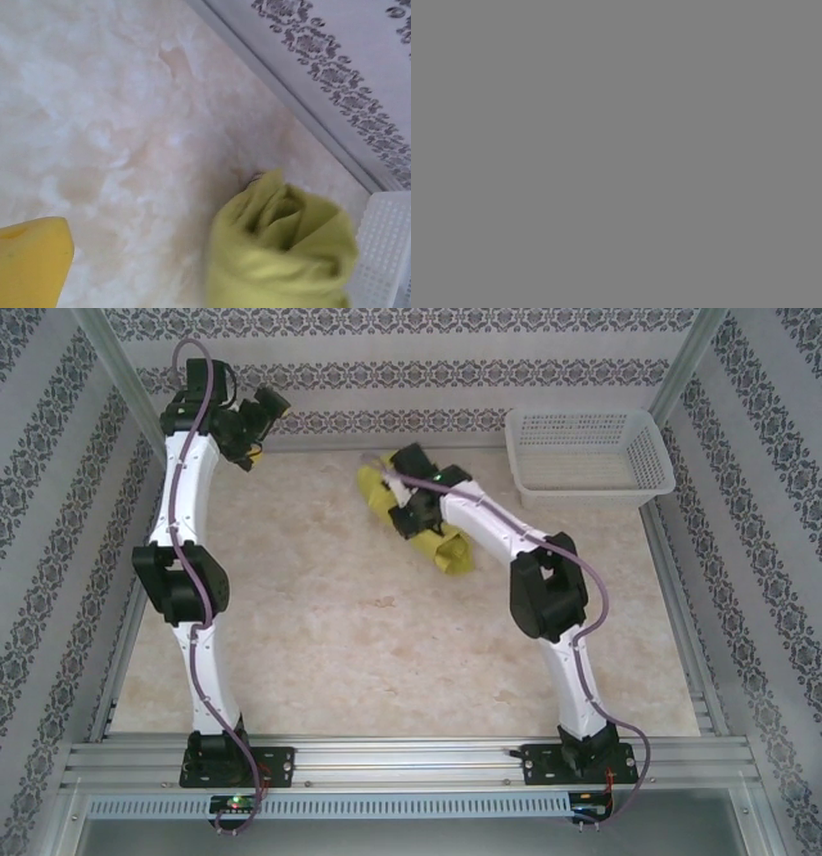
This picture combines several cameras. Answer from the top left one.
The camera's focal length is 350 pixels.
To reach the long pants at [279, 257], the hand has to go right.
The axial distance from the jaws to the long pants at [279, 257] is 0.144 m.
